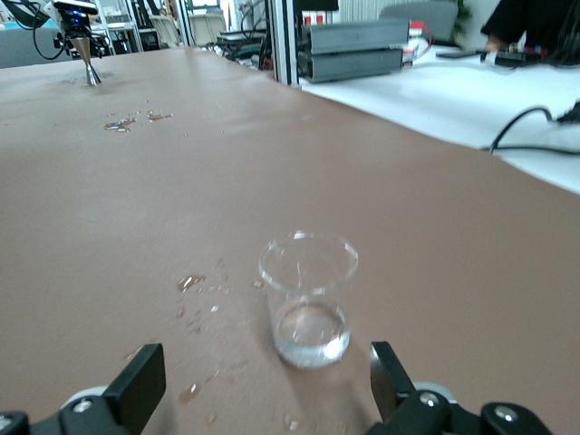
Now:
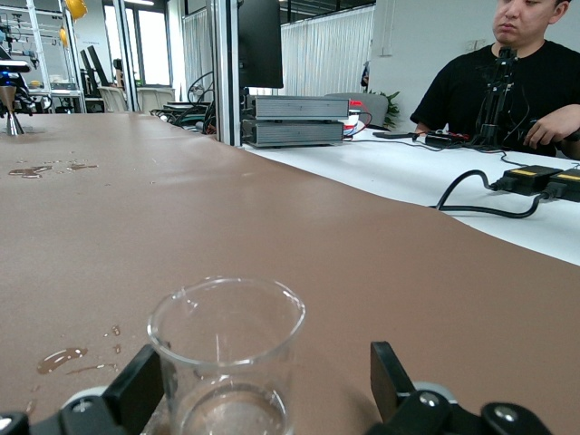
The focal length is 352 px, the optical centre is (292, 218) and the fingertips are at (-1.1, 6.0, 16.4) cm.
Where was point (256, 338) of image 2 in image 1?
[322, 271]
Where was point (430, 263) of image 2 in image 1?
[474, 208]
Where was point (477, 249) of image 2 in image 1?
[522, 194]
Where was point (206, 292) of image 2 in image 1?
[290, 243]
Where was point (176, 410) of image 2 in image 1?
[274, 316]
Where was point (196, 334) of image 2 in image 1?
[285, 270]
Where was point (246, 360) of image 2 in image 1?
[319, 288]
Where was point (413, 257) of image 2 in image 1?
[458, 203]
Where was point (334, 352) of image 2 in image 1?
[382, 283]
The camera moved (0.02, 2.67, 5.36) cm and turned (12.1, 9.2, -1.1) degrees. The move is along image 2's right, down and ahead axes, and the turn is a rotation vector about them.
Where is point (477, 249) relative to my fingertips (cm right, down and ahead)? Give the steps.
Match in image 1: (522, 194)
Lens distortion: small
With the camera's turn undone = (522, 194) rotated by (-12.1, -9.2, 1.1) degrees = (450, 271)
Parallax in x = 450 - 477 = -27 px
Pixels from centre = 450 - 292 = 158 px
Depth = (focal length * move right - pixels from centre * move ahead) / parallax = (352 * 0.02 - 158 * 5.36) / (-27) = (7.04 - 846.88) / (-27) = -839.84 / (-27) = 31.1 cm
Right of the camera ~ 16.5 cm
Down from the camera ~ 2.7 cm
From the fingertips = (right, down, depth) - fingertips = (16.5, 2.7, 31.1) - (-1.1, 6.0, 16.4) = (17.6, -3.3, 14.7) cm
Between the fingers? no
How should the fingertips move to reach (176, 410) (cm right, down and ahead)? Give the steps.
Match in image 1: (274, 316)
Lens distortion: small
With the camera's turn undone = (274, 316) rotated by (-12.1, -9.2, 1.1) degrees = (209, 405)
Parallax in x = 209 - 176 = 33 px
Pixels from centre = 209 - 292 = -83 px
Depth = (focal length * move right - pixels from centre * move ahead) / parallax = (352 * 0.02 - (-83) * 5.36) / 33 = (7.04 - (-444.88)) / 33 = 451.92 / 33 = 13.7 cm
Right of the camera = (x - centre x) * depth / focal length = (176 - 292) * 13.7 / 352 = -4.5 cm
Down from the camera = (y - centre y) * depth / focal length = (410 - 218) * 13.7 / 352 = 7.5 cm
From the fingertips = (right, down, depth) - fingertips = (-4.5, 7.5, 13.7) - (-1.1, 6.0, 16.4) = (-3.4, 1.5, -2.7) cm
Between the fingers? maybe
